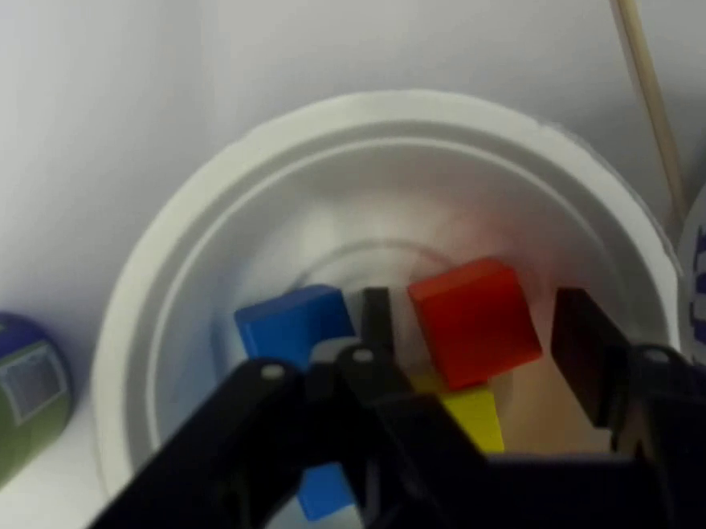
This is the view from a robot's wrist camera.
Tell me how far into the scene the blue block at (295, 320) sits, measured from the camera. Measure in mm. I'd say 175 mm.
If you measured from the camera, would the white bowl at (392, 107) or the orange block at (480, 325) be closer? It looks like the white bowl is nearer.
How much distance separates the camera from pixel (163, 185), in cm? The camera is 20.4 cm from pixel (163, 185).
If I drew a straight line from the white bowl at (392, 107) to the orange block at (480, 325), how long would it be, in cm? I get 7.3 cm.
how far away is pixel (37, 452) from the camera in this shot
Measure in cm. 17.8 cm.
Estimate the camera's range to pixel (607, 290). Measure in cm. About 17.6 cm from the camera.
